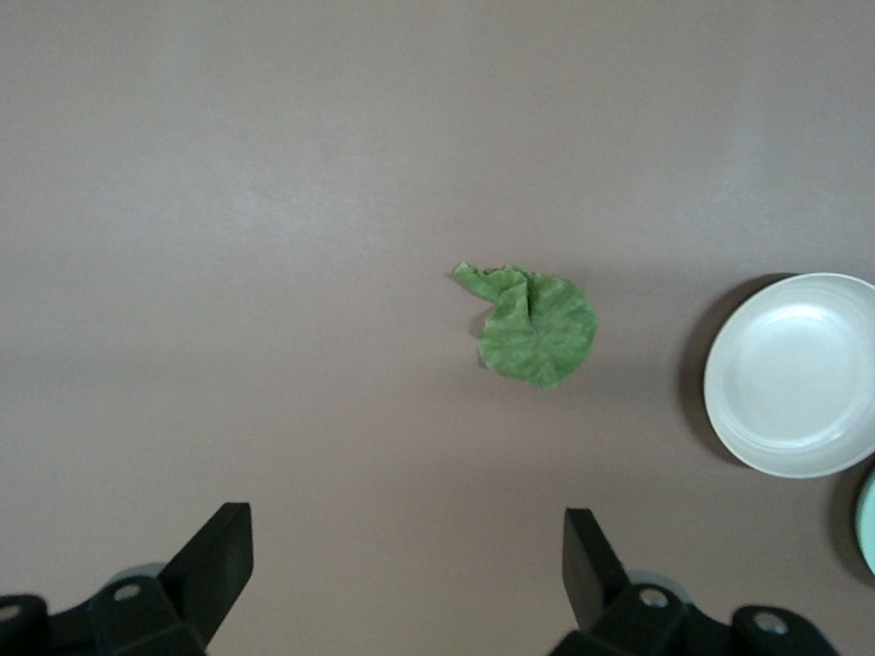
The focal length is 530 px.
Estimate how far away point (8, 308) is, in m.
0.498
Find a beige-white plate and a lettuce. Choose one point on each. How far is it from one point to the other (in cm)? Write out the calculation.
Beige-white plate: at (796, 375), depth ≈ 50.8 cm
Lettuce: at (536, 325), depth ≈ 49.9 cm
Gap across the image ≈ 25.8 cm
Depth gap = 50.8 - 49.9 = 0.9 cm
Distance = sqrt(gap across the image^2 + depth gap^2) = sqrt(25.8^2 + 0.9^2) = 25.8 cm
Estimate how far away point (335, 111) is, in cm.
47.3
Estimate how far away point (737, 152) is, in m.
0.482
